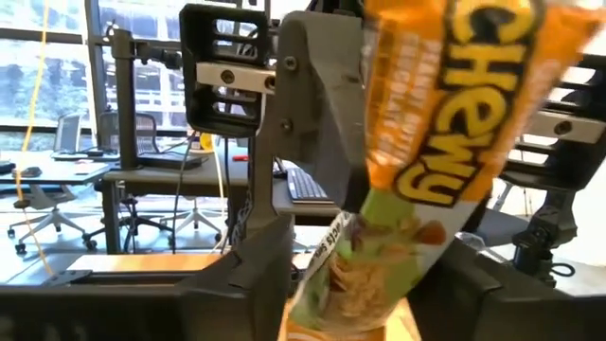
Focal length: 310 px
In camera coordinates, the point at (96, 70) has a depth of 107.0in.
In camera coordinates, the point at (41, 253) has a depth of 85.4in.
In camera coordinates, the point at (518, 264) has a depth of 26.6in.
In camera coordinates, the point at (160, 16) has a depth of 113.7in.
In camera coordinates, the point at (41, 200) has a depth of 88.1in.
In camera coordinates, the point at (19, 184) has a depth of 55.5in.
